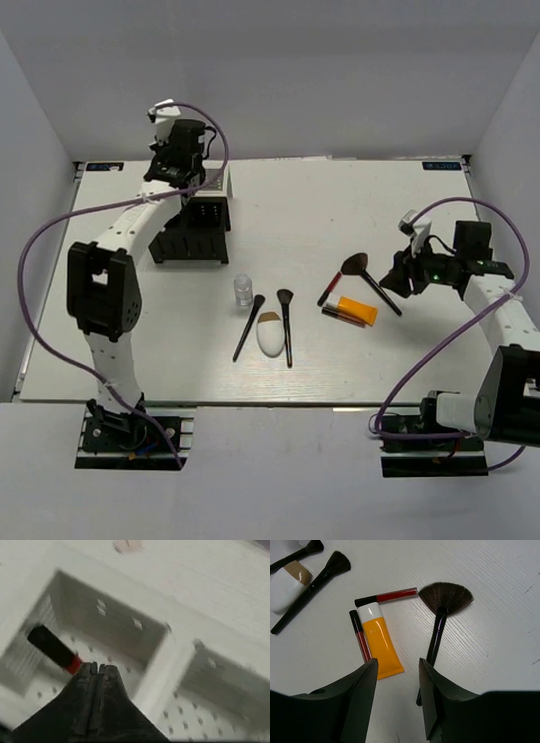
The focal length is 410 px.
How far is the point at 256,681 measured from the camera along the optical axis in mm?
241

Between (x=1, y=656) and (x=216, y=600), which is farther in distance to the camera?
(x=216, y=600)

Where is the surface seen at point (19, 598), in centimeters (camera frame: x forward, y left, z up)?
(23.5, 6.7, 2.5)

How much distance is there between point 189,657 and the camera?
0.232m

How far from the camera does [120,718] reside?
0.093 meters

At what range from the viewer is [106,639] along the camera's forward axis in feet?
1.035

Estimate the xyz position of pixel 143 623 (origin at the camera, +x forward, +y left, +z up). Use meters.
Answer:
(0.251, -0.005, 0.011)

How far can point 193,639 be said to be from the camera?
0.773ft

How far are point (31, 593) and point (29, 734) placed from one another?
164mm

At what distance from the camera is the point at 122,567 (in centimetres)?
38.7

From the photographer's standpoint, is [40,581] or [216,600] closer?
[40,581]

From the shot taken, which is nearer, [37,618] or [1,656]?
[1,656]

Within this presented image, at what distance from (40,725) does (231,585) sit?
0.332m

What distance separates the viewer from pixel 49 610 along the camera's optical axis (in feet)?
0.872

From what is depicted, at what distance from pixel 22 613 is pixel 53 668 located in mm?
114

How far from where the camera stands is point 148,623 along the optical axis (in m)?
0.247

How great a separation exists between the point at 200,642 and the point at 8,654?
0.358ft

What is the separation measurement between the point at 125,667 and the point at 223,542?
0.164 metres

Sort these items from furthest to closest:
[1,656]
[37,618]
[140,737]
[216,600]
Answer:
[216,600]
[37,618]
[1,656]
[140,737]

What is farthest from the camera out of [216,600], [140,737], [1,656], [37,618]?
[216,600]

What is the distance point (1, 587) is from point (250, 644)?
236 millimetres

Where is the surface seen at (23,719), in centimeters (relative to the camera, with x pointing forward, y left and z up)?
(21.6, 5.9, -4.1)

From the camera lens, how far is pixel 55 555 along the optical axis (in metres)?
0.244
